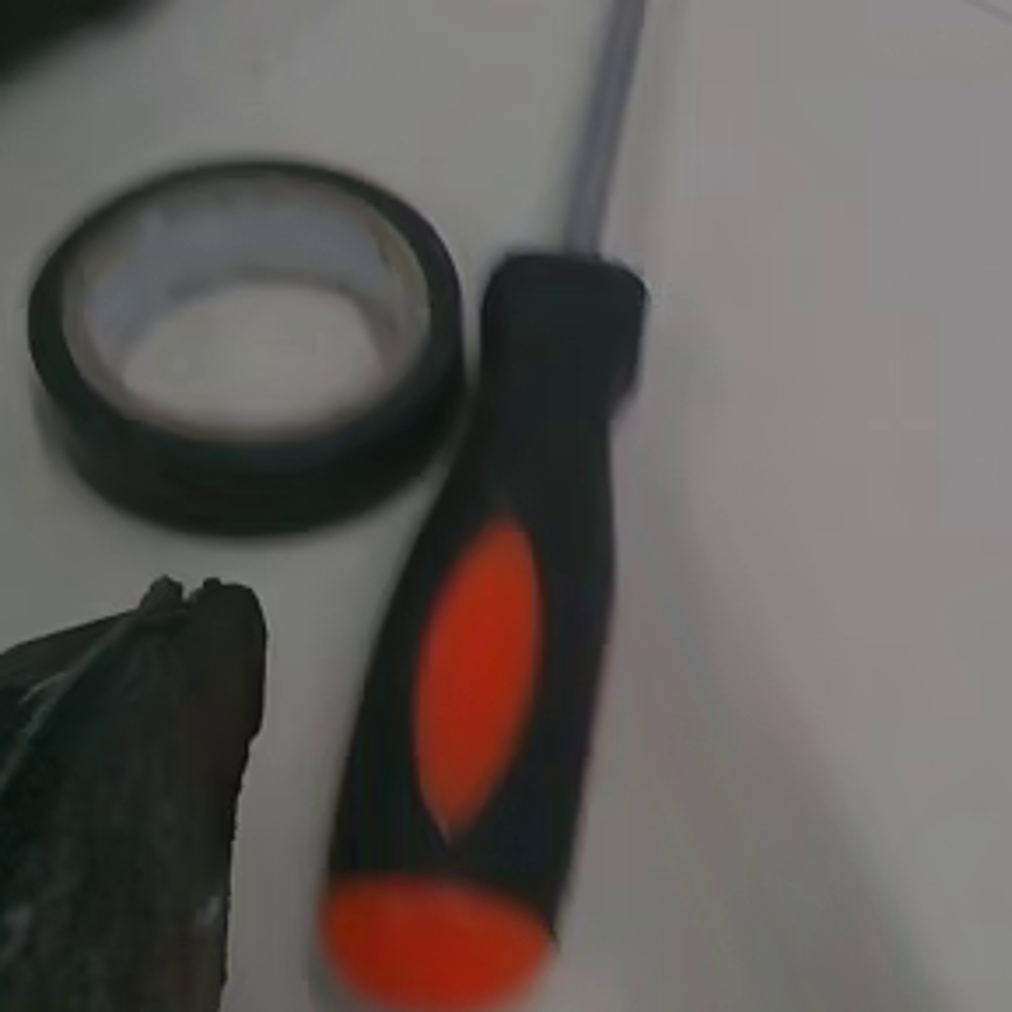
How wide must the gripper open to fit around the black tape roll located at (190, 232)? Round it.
5 centimeters.
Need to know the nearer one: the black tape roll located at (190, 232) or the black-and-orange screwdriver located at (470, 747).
The black-and-orange screwdriver.
